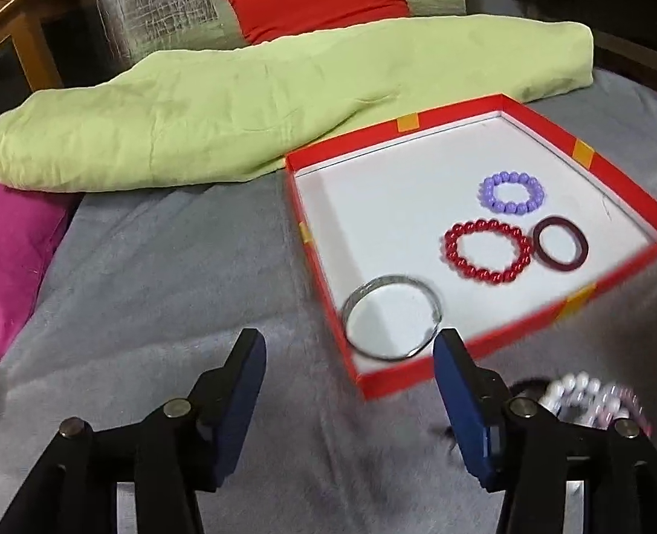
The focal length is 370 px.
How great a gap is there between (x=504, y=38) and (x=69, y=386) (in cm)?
64.1

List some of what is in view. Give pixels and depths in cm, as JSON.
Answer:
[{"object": "shallow red cardboard box", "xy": [626, 271], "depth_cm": 18.8}]

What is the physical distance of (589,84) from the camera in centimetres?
42.3

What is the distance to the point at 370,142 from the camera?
1.235 feet

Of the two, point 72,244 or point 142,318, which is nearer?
point 142,318

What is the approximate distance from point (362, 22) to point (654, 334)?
831mm

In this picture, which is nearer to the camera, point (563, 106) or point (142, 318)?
point (142, 318)

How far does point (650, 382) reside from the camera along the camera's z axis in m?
0.15

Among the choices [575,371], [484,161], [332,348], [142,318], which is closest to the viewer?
[575,371]

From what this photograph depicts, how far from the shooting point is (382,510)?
15.7 cm

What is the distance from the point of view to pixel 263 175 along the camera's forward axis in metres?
0.41

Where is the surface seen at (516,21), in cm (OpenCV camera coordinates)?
(27.8, -36.2, 41.0)

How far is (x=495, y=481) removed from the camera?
2.46 inches

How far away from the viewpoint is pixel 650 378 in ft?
0.50

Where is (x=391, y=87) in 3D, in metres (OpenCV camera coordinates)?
(0.074, -0.212, 0.399)

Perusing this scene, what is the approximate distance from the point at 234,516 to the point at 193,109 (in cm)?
39.4

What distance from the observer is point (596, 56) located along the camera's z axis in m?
0.69

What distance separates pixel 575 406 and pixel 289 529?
0.530 feet
